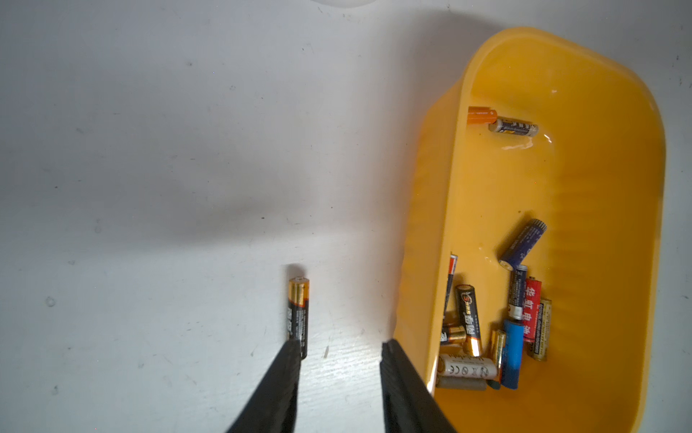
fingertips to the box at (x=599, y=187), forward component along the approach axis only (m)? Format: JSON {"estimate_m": 0.116}
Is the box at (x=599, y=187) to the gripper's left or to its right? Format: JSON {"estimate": "right"}
